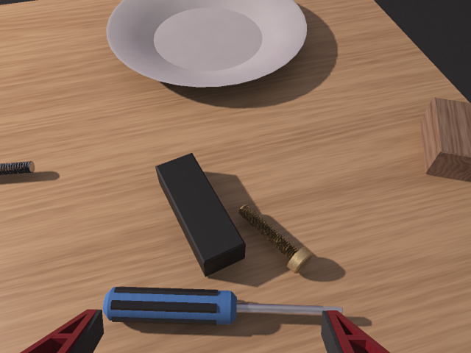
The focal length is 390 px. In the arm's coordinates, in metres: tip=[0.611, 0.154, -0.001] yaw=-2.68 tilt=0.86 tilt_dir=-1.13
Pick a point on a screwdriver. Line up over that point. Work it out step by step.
Screwdriver: at (190, 306)
Going straight down, the gripper lands at: (214, 344)
Error right in the picture ≈ -0.012 m
Error up in the picture ≈ 0.014 m
Picture right, in the arm's axes = (cos(yaw), sin(yaw)) = (cos(-2.68), sin(-2.68)) = (-0.895, -0.445)
Picture up, in the arm's axes = (-sin(yaw), cos(yaw)) = (0.445, -0.895)
Move = error right * picture right + error up * picture up = -0.012 * (-0.895, -0.445) + 0.014 * (0.445, -0.895) = (0.017, -0.007) m
New position = tip + move = (0.611, 0.154) + (0.017, -0.007) = (0.628, 0.147) m
Distance to move = sqrt(0.017^2 + (-0.007)^2) = 0.018 m
Already lined up (within 0.02 m)? 0.018 < 0.02, so yes
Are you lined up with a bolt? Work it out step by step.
Bolt: at (277, 240)
Going straight down, the gripper lands at: (214, 344)
Error right in the picture ≈ 0.035 m
Error up in the picture ≈ 0.054 m
Picture right, in the arm's axes = (cos(yaw), sin(yaw)) = (cos(-2.68), sin(-2.68)) = (-0.895, -0.445)
Picture up, in the arm's axes = (-sin(yaw), cos(yaw)) = (0.445, -0.895)
Move = error right * picture right + error up * picture up = 0.035 * (-0.895, -0.445) + 0.054 * (0.445, -0.895) = (-0.007, -0.064) m
New position = tip + move = (0.611, 0.154) + (-0.007, -0.064) = (0.604, 0.090) m
Distance to move = sqrt((-0.007)^2 + (-0.064)^2) = 0.064 m
Lined up (within 0.02 m)? 0.064 >= 0.02, so no
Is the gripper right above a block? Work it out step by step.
Block: at (200, 214)
Going straight down, the gripper lands at: (214, 344)
Error right in the picture ≈ -0.010 m
Error up in the picture ≈ 0.065 m
Picture right, in the arm's axes = (cos(yaw), sin(yaw)) = (cos(-2.68), sin(-2.68)) = (-0.895, -0.445)
Picture up, in the arm's axes = (-sin(yaw), cos(yaw)) = (0.445, -0.895)
Move = error right * picture right + error up * picture up = -0.010 * (-0.895, -0.445) + 0.065 * (0.445, -0.895) = (0.038, -0.054) m
New position = tip + move = (0.611, 0.154) + (0.038, -0.054) = (0.649, 0.100) m
Distance to move = sqrt(0.038^2 + (-0.054)^2) = 0.066 m
Lined up (within 0.02 m)? 0.066 >= 0.02, so no
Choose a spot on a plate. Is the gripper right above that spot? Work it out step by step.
Plate: at (206, 39)
Going straight down, the gripper lands at: (214, 344)
Error right in the picture ≈ -0.017 m
Error up in the picture ≈ 0.261 m
Picture right, in the arm's axes = (cos(yaw), sin(yaw)) = (cos(-2.68), sin(-2.68)) = (-0.895, -0.445)
Picture up, in the arm's axes = (-sin(yaw), cos(yaw)) = (0.445, -0.895)
Move = error right * picture right + error up * picture up = -0.017 * (-0.895, -0.445) + 0.261 * (0.445, -0.895) = (0.131, -0.226) m
New position = tip + move = (0.611, 0.154) + (0.131, -0.226) = (0.742, -0.072) m
Distance to move = sqrt(0.131^2 + (-0.226)^2) = 0.261 m
Lined up (within 0.02 m)? 0.261 >= 0.02, so no
